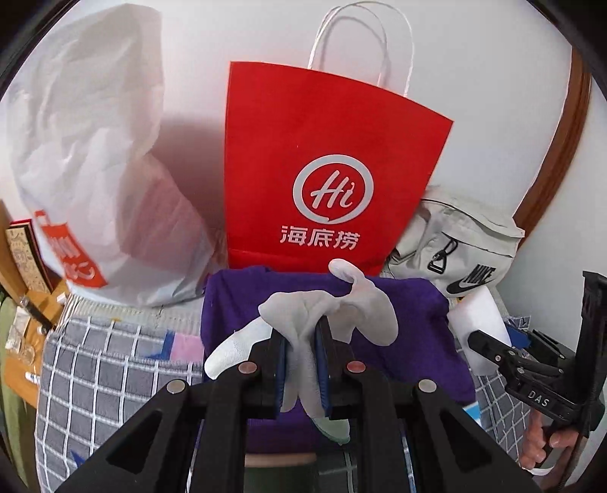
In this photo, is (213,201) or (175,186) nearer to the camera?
(175,186)

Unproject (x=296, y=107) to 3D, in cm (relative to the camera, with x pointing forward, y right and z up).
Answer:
(16.7, -0.3, 13.3)

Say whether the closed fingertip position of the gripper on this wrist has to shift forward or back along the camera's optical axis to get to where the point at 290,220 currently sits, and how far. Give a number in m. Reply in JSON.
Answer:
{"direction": "forward", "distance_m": 0.127}

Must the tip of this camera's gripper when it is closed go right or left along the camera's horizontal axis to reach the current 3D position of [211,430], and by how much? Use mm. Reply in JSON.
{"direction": "left", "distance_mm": 23}

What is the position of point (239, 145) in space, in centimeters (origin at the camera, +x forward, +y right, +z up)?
(19.1, -5.6, 10.9)

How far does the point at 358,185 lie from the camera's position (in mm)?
228

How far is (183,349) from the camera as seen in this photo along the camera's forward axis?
0.24 m

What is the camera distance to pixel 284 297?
12.1 centimetres

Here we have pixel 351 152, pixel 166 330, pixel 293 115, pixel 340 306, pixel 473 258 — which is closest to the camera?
pixel 340 306

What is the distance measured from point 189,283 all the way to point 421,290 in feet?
1.11

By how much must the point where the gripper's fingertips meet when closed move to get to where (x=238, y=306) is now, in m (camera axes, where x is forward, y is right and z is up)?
(0.146, -0.076, -0.018)

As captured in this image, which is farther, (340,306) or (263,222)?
(263,222)

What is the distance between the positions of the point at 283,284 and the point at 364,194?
0.484 ft

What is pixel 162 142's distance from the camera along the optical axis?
0.838 feet

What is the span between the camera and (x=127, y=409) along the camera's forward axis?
0.17m

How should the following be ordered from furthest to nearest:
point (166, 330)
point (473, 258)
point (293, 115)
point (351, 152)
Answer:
point (473, 258) → point (166, 330) → point (351, 152) → point (293, 115)

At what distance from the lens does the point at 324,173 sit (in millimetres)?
216

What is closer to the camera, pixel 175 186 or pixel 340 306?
pixel 340 306

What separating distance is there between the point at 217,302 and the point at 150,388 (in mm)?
135

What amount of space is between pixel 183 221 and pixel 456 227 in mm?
372

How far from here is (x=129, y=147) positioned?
0.384 feet

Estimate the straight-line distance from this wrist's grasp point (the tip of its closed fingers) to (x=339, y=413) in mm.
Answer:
69

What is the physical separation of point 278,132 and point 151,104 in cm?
11.5

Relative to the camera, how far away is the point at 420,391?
61 millimetres

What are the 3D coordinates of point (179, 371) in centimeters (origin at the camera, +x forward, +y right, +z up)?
(21.9, -13.7, -12.3)

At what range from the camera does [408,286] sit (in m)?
0.34

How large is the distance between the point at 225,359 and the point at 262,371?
4.5 centimetres
